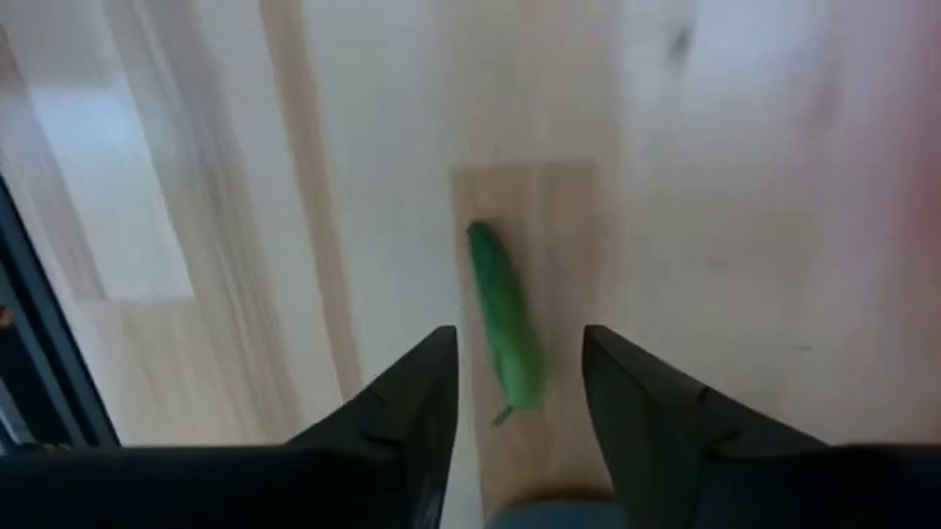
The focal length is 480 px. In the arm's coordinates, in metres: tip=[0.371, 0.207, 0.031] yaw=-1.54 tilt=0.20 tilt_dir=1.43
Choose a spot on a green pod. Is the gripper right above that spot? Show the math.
Green pod: pixel (518, 359)
Where the gripper would land: (534, 304)
Offset right in the image ≈ -0.003 m
Offset up in the image ≈ -0.015 m
Image right, in the arm's axes = (cos(yaw), sin(yaw)) = (cos(-1.54), sin(-1.54)) = (0.031, -1.000)
Image up, in the arm's axes = (-sin(yaw), cos(yaw)) = (1.000, 0.031)
Move = offset right * image right + offset up * image up = -0.003 * (0.031, -1.000) + (-0.015) * (1.000, 0.031) = (-0.015, 0.003) m
Goal = tip + move = (0.371, 0.207) + (-0.015, 0.003) = (0.356, 0.210) m
Length of the move = sqrt((-0.015)^2 + 0.003^2) = 0.015 m
Lined up (within 0.02 m)? 0.015 < 0.02, so yes
